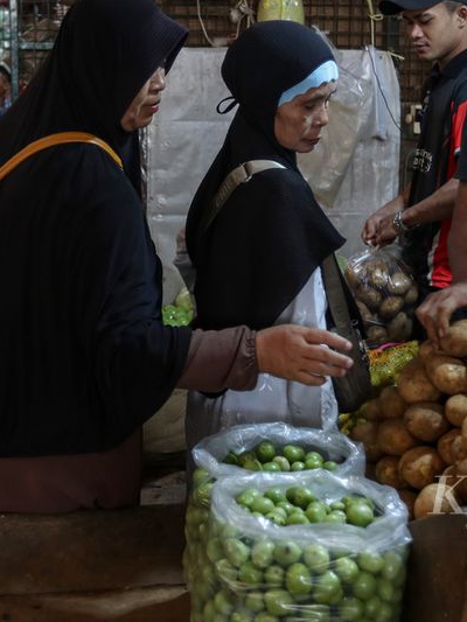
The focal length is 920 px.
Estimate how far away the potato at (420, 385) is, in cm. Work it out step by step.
Edge pixels: (410, 362), (435, 402)
Physical size ≈ 9.4 cm
Apparent size = √((435 - 410)² + (402 - 362)²) = 47 px
Depth = focal length × physical size / apparent size = 920 × 9.4 / 47 = 184.0 cm
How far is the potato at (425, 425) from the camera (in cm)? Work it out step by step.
Edge pixels: (404, 423), (446, 423)
Physical size ≈ 8.2 cm
Apparent size = 446 - 404 = 42 px
Depth = focal length × physical size / apparent size = 920 × 8.2 / 42 = 179.6 cm
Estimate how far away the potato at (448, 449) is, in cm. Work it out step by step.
Edge pixels: (450, 430), (450, 465)
Physical size ≈ 6.6 cm
Apparent size = 465 - 430 = 35 px
Depth = focal length × physical size / apparent size = 920 × 6.6 / 35 = 173.5 cm
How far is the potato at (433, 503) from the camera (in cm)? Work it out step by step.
Edge pixels: (412, 511), (458, 502)
Physical size ≈ 8.0 cm
Apparent size = √((458 - 412)² + (511 - 502)²) = 47 px
Depth = focal length × physical size / apparent size = 920 × 8.0 / 47 = 156.6 cm
